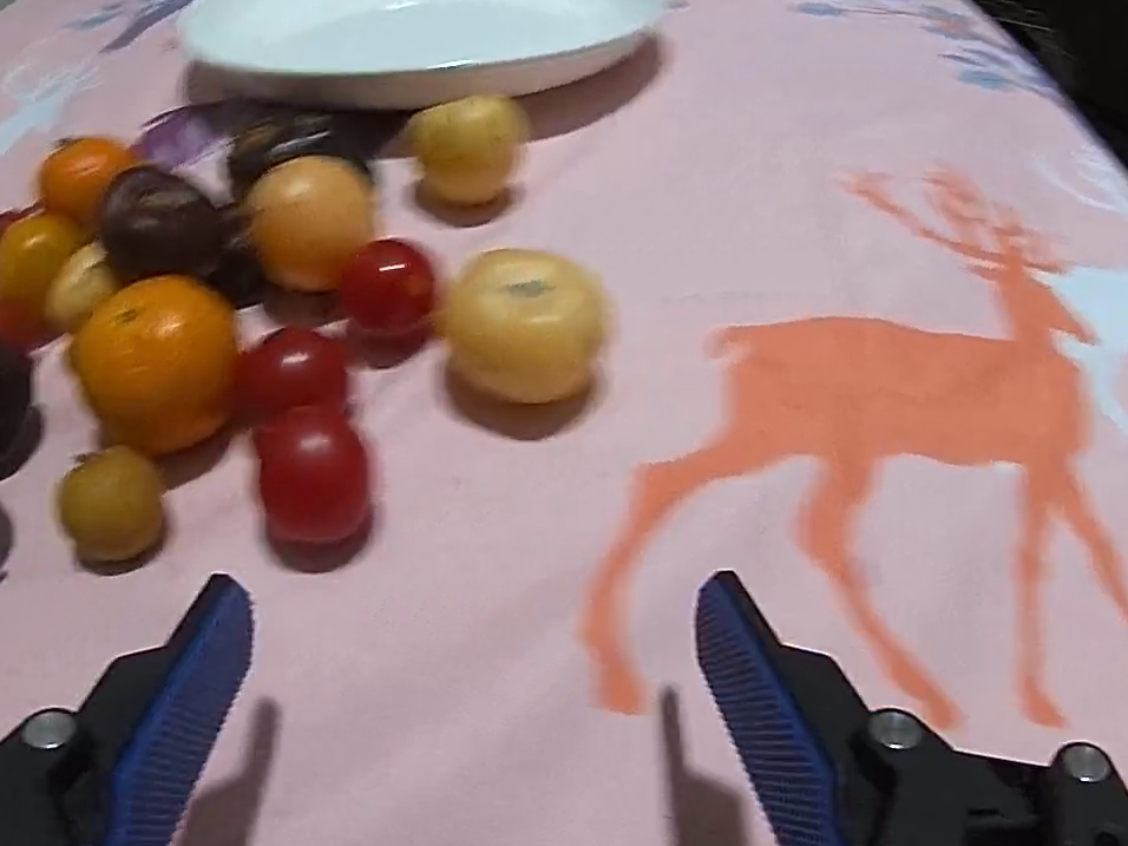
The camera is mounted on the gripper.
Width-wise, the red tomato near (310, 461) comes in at 0.026 meters.
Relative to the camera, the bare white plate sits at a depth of 0.376 meters.
